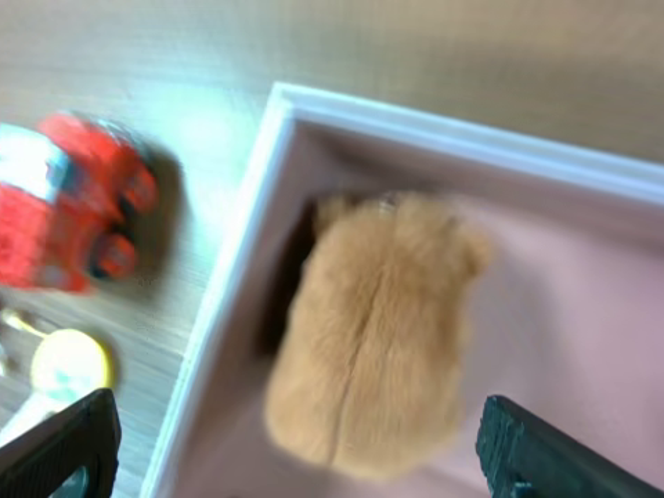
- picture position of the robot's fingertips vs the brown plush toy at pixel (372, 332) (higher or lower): lower
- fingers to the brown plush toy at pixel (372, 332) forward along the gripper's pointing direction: 2 inches
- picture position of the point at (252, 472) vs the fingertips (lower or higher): lower
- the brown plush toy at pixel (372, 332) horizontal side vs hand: right
